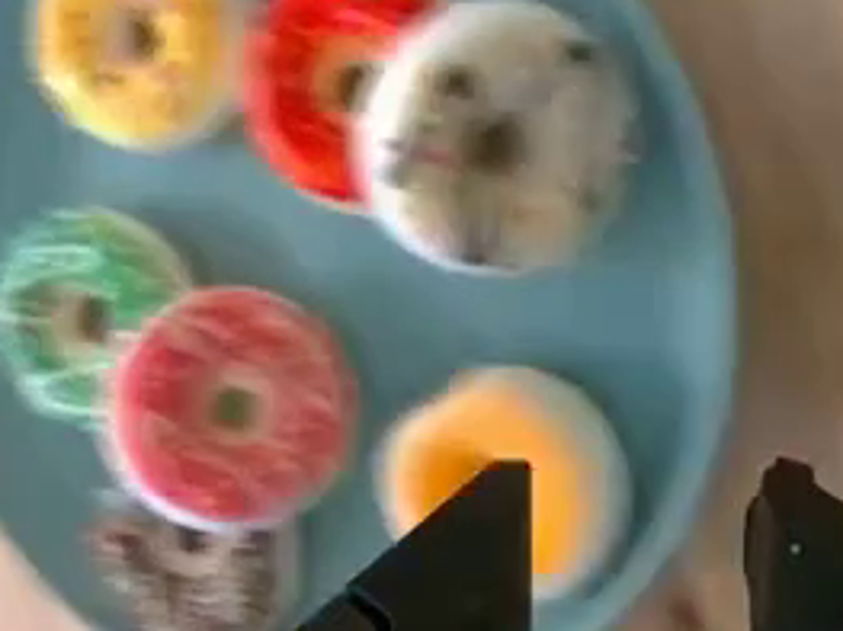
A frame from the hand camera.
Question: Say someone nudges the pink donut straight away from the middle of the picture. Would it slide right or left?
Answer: left

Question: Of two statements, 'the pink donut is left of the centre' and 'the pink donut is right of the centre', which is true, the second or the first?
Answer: the first

